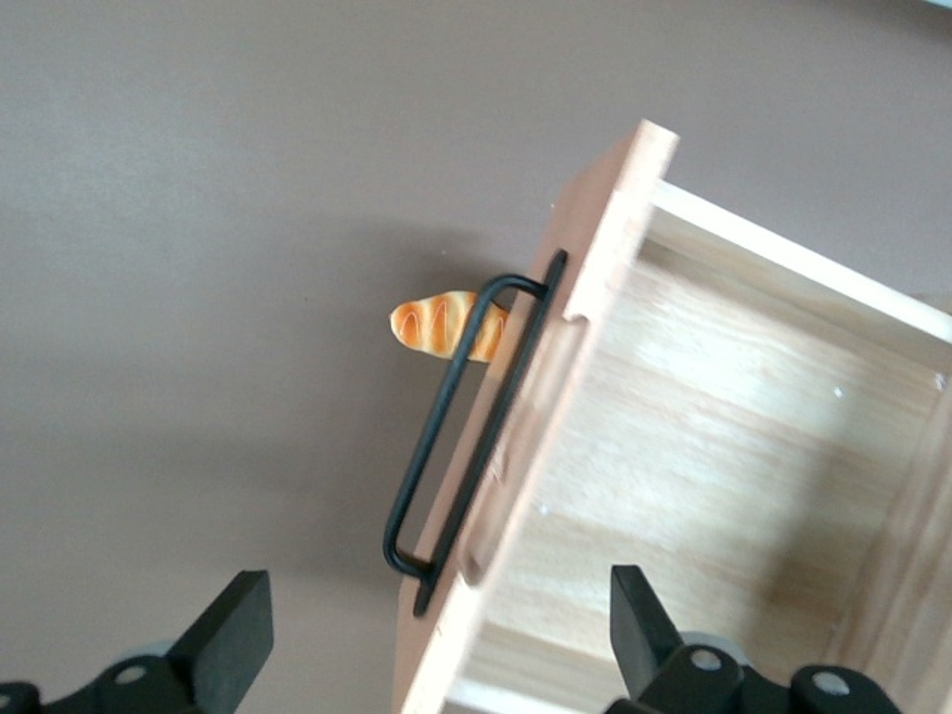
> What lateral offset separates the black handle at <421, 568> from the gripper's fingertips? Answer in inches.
Roughly 0.7 inches to the left.
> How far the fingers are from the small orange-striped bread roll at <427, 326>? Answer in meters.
It measures 0.364 meters.
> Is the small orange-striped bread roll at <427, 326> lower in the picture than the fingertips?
No.
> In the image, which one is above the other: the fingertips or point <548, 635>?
In the image, the fingertips are above point <548, 635>.
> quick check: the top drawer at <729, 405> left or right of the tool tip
Right.
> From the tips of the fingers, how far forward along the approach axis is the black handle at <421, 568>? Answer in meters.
Around 0.121 meters forward.
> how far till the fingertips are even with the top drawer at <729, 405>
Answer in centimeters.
Something like 20.9 centimeters.
